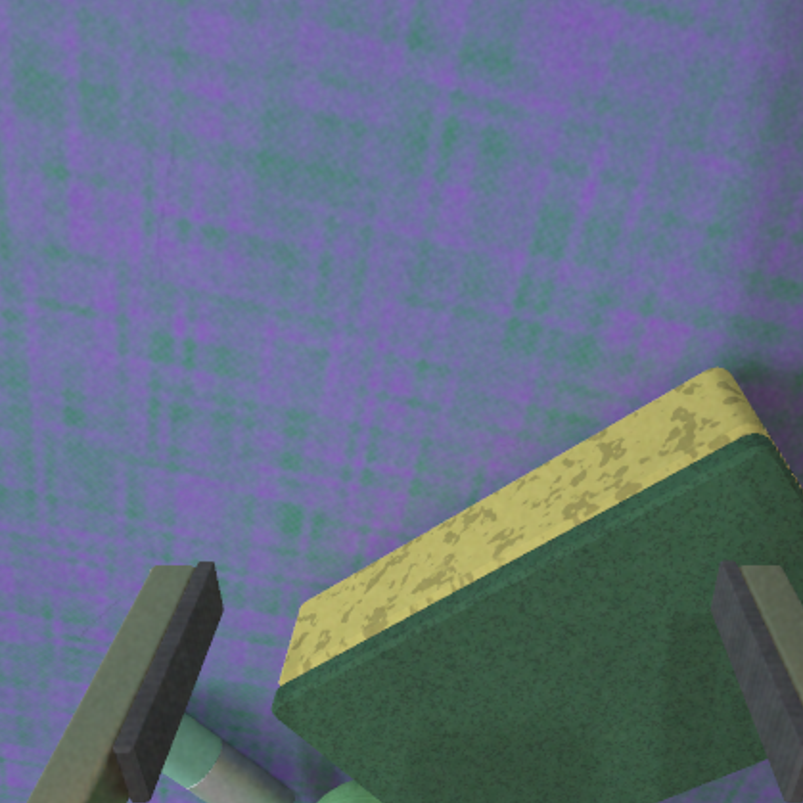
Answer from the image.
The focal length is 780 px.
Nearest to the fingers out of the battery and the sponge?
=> The sponge
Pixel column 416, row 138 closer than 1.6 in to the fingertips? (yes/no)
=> No
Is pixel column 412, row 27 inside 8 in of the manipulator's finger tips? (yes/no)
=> Yes
